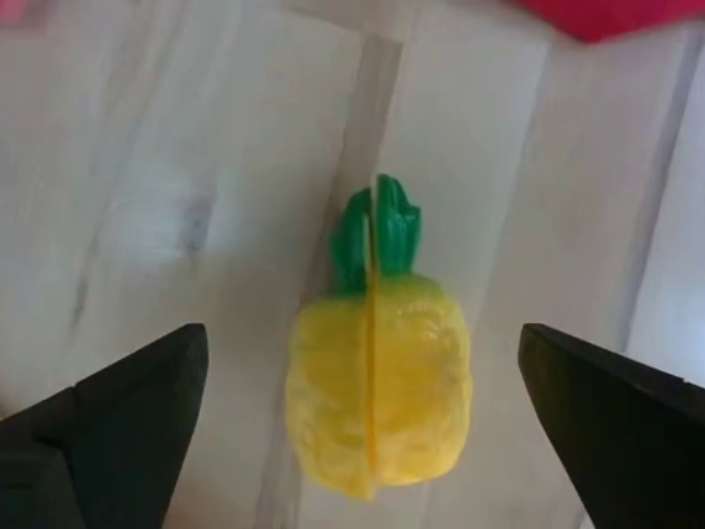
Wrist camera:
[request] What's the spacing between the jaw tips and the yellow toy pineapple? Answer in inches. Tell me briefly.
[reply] About 0.3 inches from the yellow toy pineapple.
